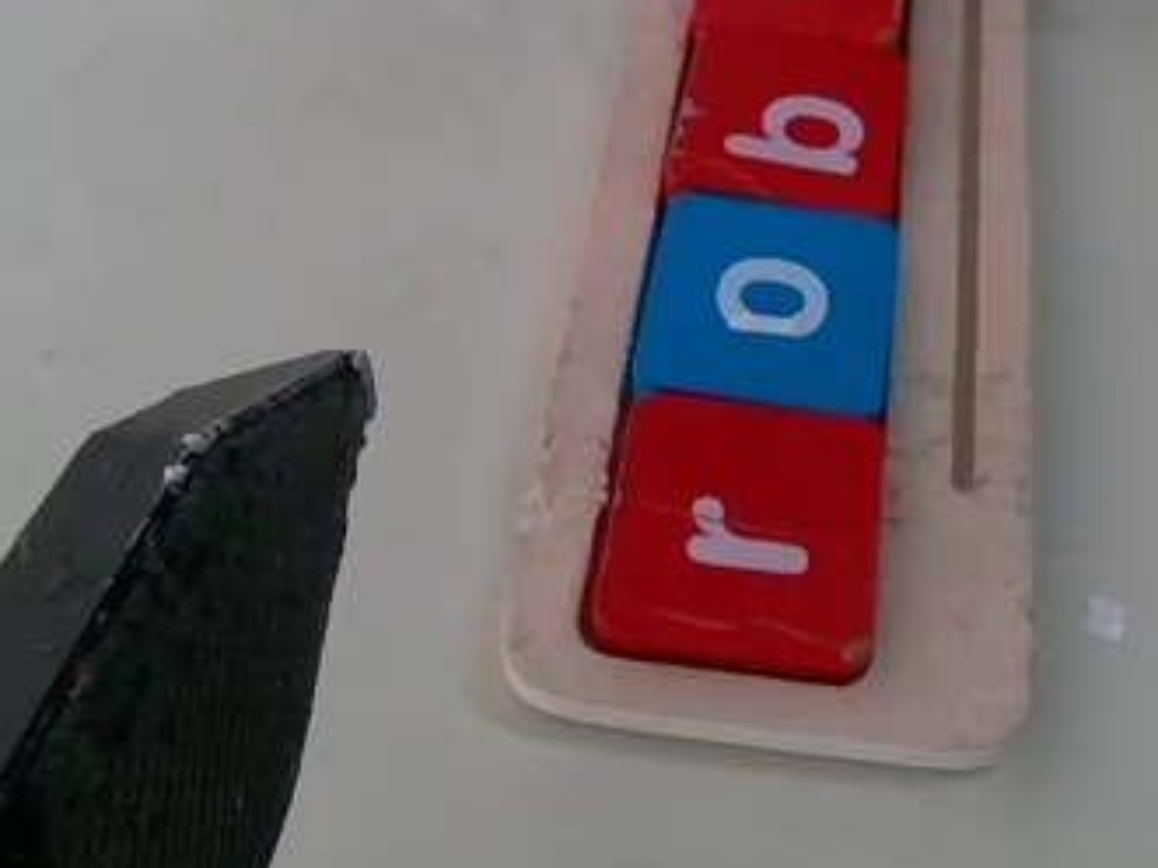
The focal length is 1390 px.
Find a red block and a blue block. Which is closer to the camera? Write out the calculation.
Red block: at (736, 565), depth ~ 16.1 cm
Blue block: at (767, 309), depth ~ 18.2 cm
Compare the depths: 16.1 < 18.2
Closer: red block
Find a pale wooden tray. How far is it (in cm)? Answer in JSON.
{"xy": [939, 698], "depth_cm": 15.9}
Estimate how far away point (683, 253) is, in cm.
18.6
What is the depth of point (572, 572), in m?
0.166
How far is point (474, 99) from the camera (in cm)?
21.1
